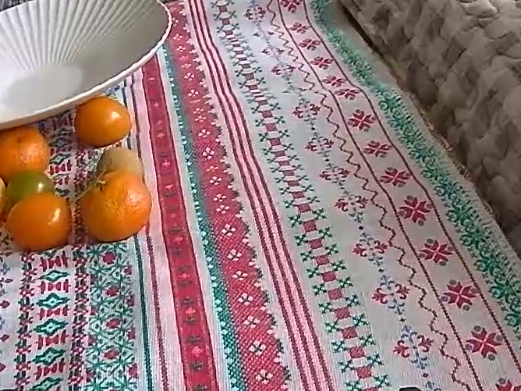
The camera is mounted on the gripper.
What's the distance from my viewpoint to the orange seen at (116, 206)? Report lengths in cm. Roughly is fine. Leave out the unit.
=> 29
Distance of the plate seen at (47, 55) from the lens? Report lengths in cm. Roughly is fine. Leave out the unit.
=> 44
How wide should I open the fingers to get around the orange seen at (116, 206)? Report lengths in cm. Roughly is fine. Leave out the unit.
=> 4
